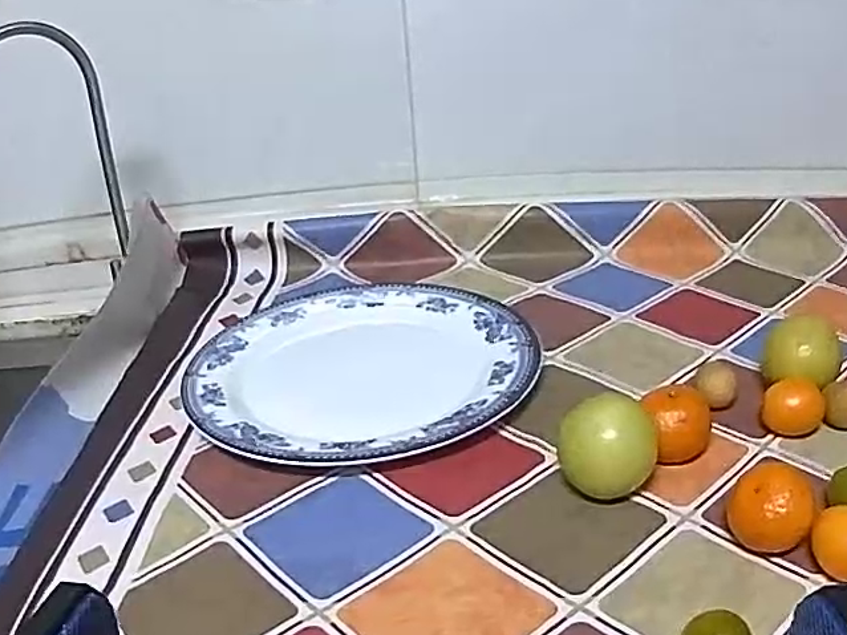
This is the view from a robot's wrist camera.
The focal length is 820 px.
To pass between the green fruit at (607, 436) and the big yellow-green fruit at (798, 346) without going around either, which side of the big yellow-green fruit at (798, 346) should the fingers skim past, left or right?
Left.

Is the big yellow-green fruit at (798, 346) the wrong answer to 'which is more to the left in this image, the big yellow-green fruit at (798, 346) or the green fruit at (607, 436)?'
Yes.

